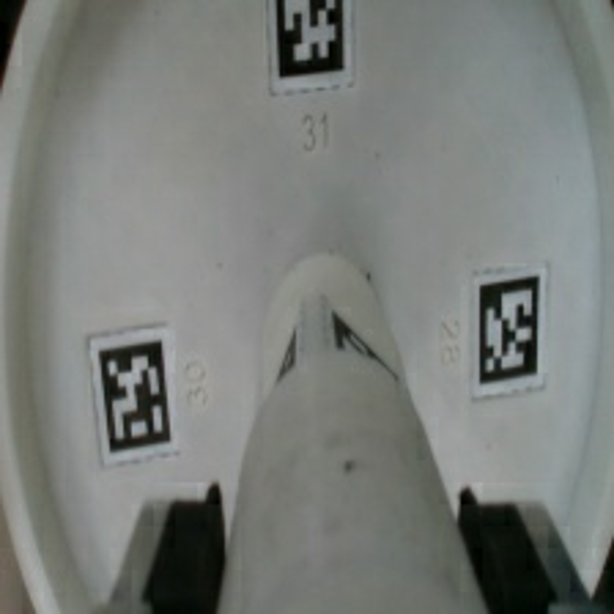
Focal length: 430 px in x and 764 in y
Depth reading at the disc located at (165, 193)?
Looking through the camera, the disc located at (165, 193) is about 13 cm away.
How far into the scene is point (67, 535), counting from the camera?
Seen from the camera, point (67, 535) lies at a depth of 15 cm.
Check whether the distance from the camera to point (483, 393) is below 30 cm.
yes
